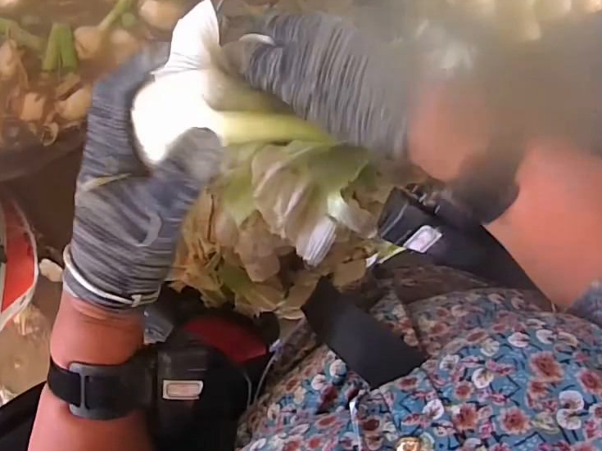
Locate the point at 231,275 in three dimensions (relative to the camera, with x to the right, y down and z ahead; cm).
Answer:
(-8.5, 6.1, 61.4)

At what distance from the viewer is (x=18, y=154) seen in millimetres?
470

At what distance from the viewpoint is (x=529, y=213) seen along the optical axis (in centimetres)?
26.2

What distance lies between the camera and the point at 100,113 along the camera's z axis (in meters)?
0.25

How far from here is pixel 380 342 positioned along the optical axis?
28.8cm

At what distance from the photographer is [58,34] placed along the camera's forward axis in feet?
1.48

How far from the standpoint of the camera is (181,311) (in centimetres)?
64.8

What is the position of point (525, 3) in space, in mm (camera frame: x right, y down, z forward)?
(244, -224, 455)

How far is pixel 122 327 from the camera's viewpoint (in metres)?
0.27

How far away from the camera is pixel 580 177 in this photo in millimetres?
244

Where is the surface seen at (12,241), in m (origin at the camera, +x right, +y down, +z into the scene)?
(-0.369, 0.026, 0.573)

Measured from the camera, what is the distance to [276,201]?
46.4 cm
